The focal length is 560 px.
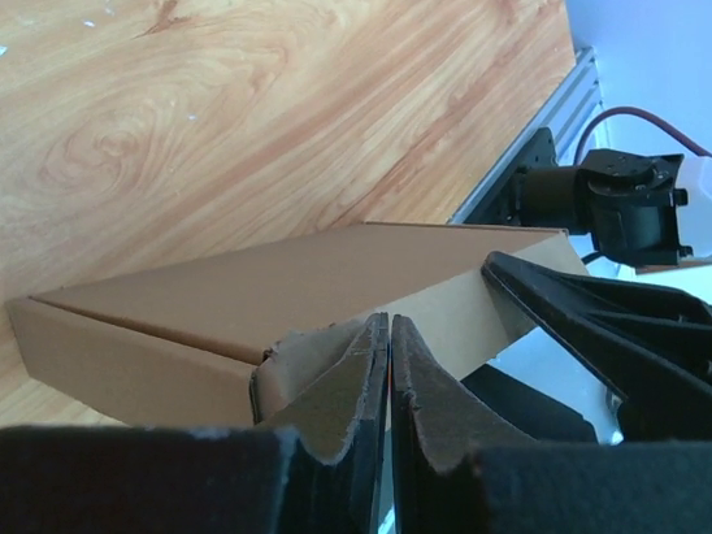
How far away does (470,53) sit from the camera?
0.46m

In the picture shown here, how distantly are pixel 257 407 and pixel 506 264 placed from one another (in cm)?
11.0

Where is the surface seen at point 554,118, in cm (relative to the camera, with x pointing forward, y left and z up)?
(59.9, -21.7, 16.2)

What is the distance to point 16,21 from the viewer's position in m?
0.21

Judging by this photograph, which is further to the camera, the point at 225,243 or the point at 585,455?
the point at 225,243

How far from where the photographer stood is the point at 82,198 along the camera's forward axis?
0.743 feet

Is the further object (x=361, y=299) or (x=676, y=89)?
(x=676, y=89)

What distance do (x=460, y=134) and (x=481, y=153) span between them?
0.04 meters

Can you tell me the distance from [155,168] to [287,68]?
3.92 inches

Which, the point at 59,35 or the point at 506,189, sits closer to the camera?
the point at 59,35

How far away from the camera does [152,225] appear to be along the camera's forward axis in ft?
0.82

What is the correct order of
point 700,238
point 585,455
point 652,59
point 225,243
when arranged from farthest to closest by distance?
point 652,59, point 700,238, point 225,243, point 585,455

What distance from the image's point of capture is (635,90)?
697 mm

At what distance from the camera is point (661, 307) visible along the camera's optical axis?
20.1 cm

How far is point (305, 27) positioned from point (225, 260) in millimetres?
148

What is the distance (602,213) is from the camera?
431 millimetres

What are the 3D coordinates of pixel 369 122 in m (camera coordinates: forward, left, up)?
(0.359, -0.009, 0.092)

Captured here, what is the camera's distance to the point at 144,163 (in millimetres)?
245

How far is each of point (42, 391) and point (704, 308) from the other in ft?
0.80

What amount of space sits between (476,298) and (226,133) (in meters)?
0.15

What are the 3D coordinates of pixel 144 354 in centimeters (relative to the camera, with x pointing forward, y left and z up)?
(15.3, 5.6, -2.3)

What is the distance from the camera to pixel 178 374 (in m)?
0.14

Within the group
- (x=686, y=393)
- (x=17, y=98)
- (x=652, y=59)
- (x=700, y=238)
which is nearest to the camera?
(x=686, y=393)
